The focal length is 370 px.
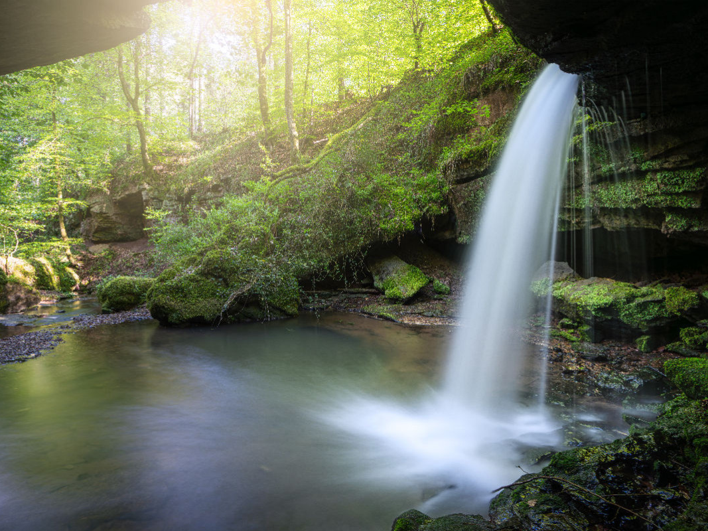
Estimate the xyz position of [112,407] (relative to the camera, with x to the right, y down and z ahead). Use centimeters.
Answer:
(-326, 191, 498)

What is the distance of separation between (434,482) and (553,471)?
1.09m

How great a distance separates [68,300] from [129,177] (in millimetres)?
9421

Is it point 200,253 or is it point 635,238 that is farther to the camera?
point 200,253

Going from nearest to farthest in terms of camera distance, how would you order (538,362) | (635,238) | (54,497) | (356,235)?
1. (54,497)
2. (538,362)
3. (635,238)
4. (356,235)

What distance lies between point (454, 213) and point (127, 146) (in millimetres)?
22006

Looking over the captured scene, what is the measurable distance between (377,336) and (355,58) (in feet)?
39.6

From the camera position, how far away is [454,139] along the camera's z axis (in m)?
10.9

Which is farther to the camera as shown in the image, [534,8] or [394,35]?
[394,35]

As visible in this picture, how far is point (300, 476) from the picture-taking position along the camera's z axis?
3.55 metres

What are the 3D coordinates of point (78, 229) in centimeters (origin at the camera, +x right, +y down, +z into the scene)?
(-1715, -226, 2291)

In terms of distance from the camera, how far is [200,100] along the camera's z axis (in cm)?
3245

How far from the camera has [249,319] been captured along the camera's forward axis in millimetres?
10448

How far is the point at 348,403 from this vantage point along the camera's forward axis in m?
5.45

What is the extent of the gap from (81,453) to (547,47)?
6659 millimetres

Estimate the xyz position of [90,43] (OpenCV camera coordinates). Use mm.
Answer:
(-3271, -2756, 4570)

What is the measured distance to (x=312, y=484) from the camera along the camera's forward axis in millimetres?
3434

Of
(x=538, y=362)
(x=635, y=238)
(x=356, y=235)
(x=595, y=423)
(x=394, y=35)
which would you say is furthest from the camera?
(x=394, y=35)

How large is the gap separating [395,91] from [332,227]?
7.03 m

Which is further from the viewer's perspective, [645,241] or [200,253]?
[200,253]

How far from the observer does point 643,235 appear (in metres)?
7.75

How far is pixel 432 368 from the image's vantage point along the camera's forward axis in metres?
6.73

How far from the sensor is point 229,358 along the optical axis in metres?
7.27
